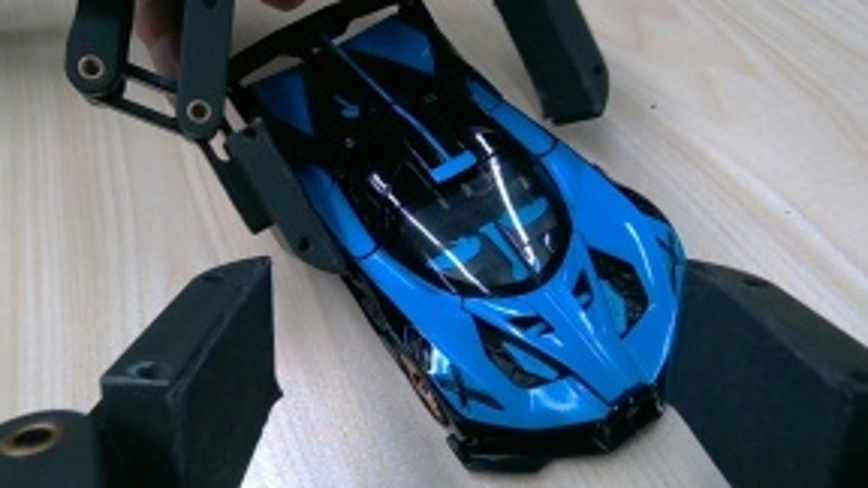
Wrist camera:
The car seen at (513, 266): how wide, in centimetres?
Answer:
A gripper closing on the car seen at (513, 266) needs an opening of about 6.3 cm.
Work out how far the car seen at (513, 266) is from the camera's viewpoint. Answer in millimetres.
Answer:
From the lens, the car seen at (513, 266) is about 146 mm away.
